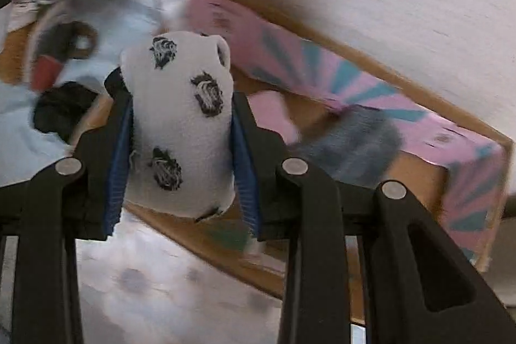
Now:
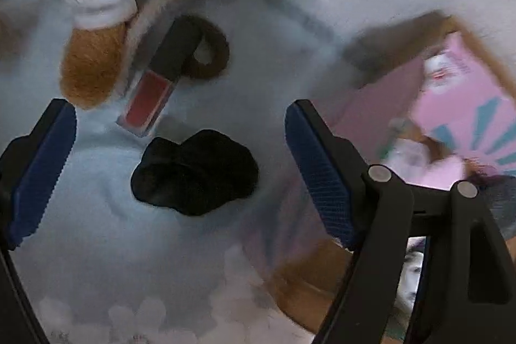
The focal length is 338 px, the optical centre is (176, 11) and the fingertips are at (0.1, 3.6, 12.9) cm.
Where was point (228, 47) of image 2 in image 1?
[96, 37]
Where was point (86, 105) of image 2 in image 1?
[12, 83]
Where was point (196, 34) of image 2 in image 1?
[73, 31]
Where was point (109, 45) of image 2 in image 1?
[19, 42]
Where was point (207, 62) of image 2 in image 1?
[85, 48]
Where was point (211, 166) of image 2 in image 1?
[70, 101]
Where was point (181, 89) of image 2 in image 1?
[70, 67]
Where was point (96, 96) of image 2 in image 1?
[13, 73]
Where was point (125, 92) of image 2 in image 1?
[30, 71]
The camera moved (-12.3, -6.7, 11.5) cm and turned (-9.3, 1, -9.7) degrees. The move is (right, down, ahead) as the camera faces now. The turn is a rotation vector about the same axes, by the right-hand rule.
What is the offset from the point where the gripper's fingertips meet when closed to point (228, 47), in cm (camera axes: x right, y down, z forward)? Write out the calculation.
Same point in image 1: (96, 37)
Lens distortion: small
Corrected for the turn = (96, 37) rotated by (9.3, -1, 9.7) degrees = (91, -32)
Parallax in x = 91 − 228 = -137 px
Pixels from centre = 91 − 176 = -85 px
Depth = (focal length × move right − pixels from centre × move ahead) ÷ parallax = (338 × (-12.3) − (-85) × 11.5) ÷ (-137) = (-4157.4 − (-977.5)) ÷ (-137) = -3179.9 ÷ (-137) = 23.2 cm
Right of the camera = (x − centre x) × depth ÷ focal length = (228 − 176) × 23.2 ÷ 338 = 3.6 cm
Down from the camera = (y − centre y) × depth ÷ focal length = (47 − 11) × 23.2 ÷ 338 = 2.5 cm
Offset = (right, down, depth) − fingertips = (3.6, 2.5, 23.2) − (0.1, 3.6, 12.9) = (3.5, -1.1, 10.3) cm
Would closing now pinch that exact spot? no
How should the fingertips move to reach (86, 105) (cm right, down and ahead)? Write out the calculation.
Same point in image 1: (12, 83)
Lens distortion: noticeable, but triangulation still works here
Corrected for the turn = (12, 83) rotated by (9.3, -1, 9.7) degrees = (2, -1)
Parallax in y = -1 − 105 = -106 px
Pixels from centre = -1 − 11 = -12 px
Depth = (focal length × move down − pixels from centre × move ahead) ÷ parallax = (338 × (-6.7) − (-12) × 11.5) ÷ (-106) = (-2264.6 − (-138)) ÷ (-106) = -2126.6 ÷ (-106) = 20.1 cm
Right of the camera ≈ -5.6 cm
Down from the camera ≈ 5.9 cm
Offset = (right, down, depth) − fingertips = (-5.6, 5.9, 20.1) − (0.1, 3.6, 12.9) = (-5.7, 2.3, 7.2) cm
Would closing now pinch that exact spot? no
